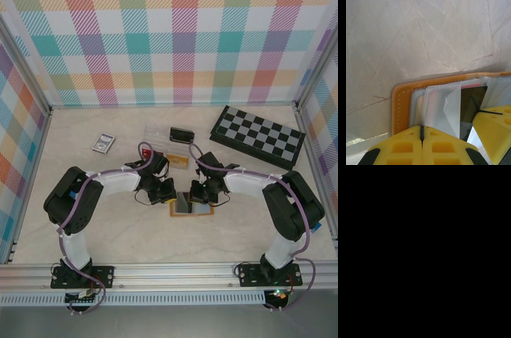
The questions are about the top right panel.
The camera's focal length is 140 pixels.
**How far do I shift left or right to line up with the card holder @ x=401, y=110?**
For the card holder @ x=401, y=110: 1.3 centimetres left.

